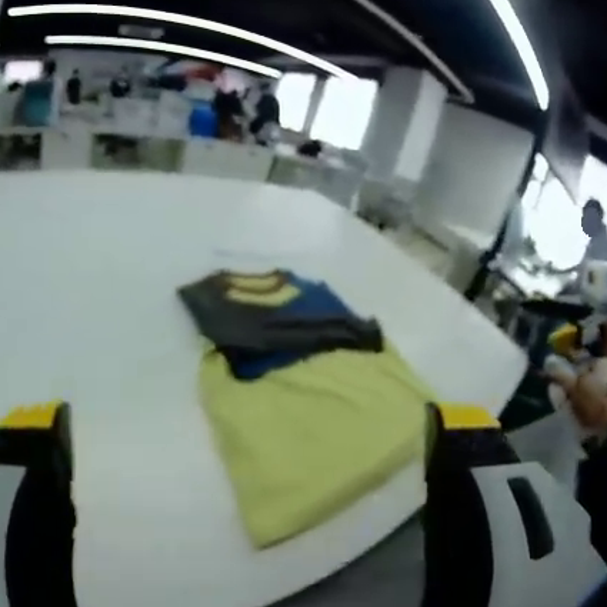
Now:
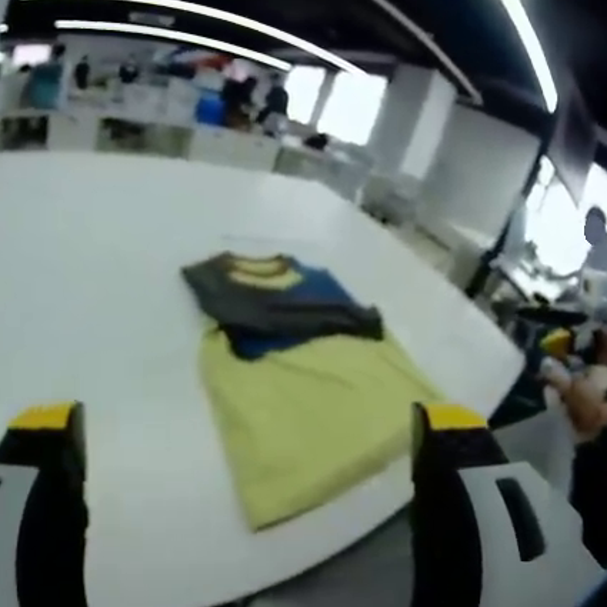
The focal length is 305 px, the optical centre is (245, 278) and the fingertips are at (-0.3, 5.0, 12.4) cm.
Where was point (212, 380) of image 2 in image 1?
[211, 404]
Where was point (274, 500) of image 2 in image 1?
[277, 518]
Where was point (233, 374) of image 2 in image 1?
[232, 396]
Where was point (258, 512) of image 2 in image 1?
[261, 531]
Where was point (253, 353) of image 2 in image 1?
[251, 373]
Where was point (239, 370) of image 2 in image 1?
[237, 392]
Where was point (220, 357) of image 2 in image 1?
[219, 380]
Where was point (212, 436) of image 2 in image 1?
[211, 458]
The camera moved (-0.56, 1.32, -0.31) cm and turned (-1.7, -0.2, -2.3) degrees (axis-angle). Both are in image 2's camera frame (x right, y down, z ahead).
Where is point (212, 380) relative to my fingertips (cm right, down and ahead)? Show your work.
In image 1: (211, 404)
Lens distortion: too large to triangulate
Depth by eye ≈ 32.6 cm
Right of the camera ≈ -3.8 cm
Down from the camera ≈ 11.5 cm
Offset = (right, down, depth) - fingertips = (-3.8, 11.5, 32.6) - (-0.3, 5.0, 12.4) = (-3.5, 6.5, 20.2) cm
Between the fingers? no
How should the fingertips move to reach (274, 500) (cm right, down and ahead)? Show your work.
In image 1: (277, 518)
Lens distortion: too large to triangulate
Depth by eye ≈ 22.4 cm
Right of the camera ≈ 2.7 cm
Down from the camera ≈ 20.4 cm
Offset = (right, down, depth) - fingertips = (2.7, 20.4, 22.4) - (-0.3, 5.0, 12.4) = (3.0, 15.4, 10.0) cm
Between the fingers? no
